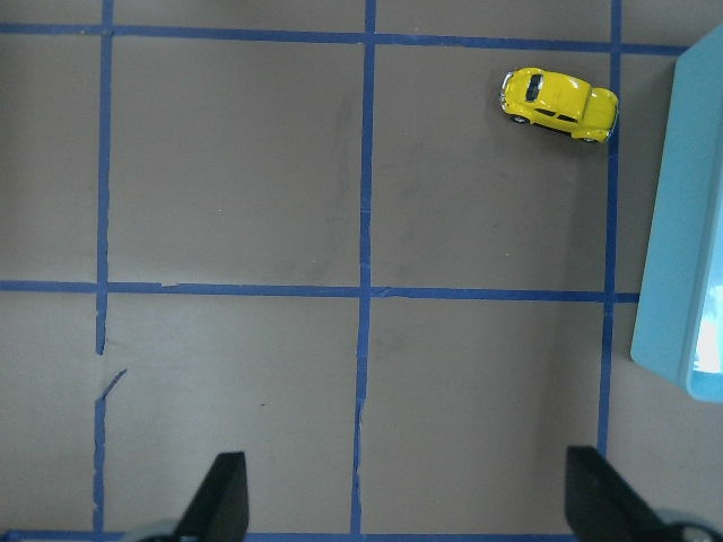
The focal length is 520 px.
For the log: distance between the spot at pixel (218, 59) and the spot at pixel (181, 408), in centimetres? around 32.8 cm
For the log: distance between the spot at pixel (508, 396) and the spot at pixel (415, 398), in centimetres? around 9.1 cm
For the log: distance between the spot at pixel (476, 355) and the spot at pixel (296, 234), in centimetres? around 20.7 cm
In this picture, how far from the camera is the spot at pixel (415, 398), in centimetres? around 50.2 cm
What is the distance between the camera and the spot at pixel (218, 59), in centimetres? around 48.3 cm
Say the depth of the spot at pixel (296, 234). Give it in centimetres. around 49.2 cm
